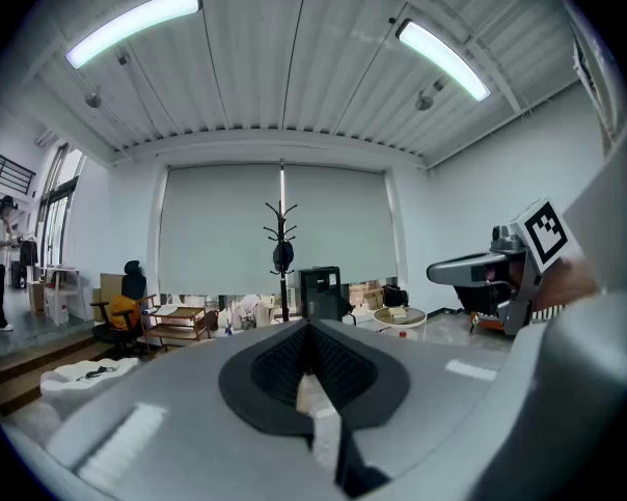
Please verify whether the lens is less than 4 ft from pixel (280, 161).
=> no
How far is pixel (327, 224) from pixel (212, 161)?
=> That's roughly 6.3 ft.
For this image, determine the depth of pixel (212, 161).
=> It's about 5.9 ft away.
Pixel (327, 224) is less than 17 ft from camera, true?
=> yes
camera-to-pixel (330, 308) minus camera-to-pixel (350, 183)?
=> Estimated -2.8 ft.
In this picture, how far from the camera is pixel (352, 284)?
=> 7.2 ft or so.
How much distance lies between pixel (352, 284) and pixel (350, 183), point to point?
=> roughly 5.1 ft
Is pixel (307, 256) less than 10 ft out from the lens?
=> yes
